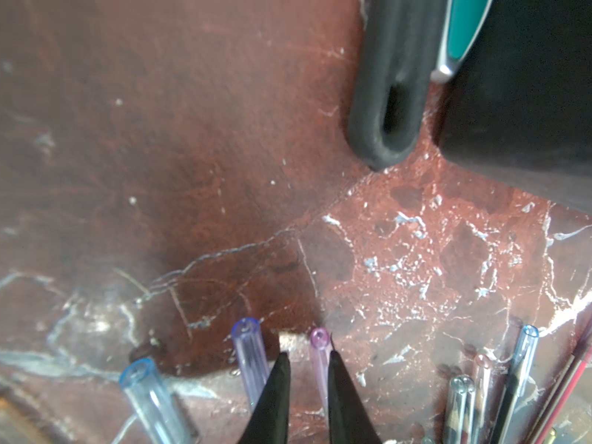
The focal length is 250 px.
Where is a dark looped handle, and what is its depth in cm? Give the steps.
Location: (403, 33)
Edge pixels: (358, 73), (428, 88)
Span in the image = √((428 - 358)² + (88 - 73)²) = 72 px
True span ≈ 2.2 cm
Depth = focal length × true span / span in the image = 250 × 2.2 / 72 = 7.6 cm
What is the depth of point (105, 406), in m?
0.081
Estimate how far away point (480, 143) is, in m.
0.082
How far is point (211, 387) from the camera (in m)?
0.094
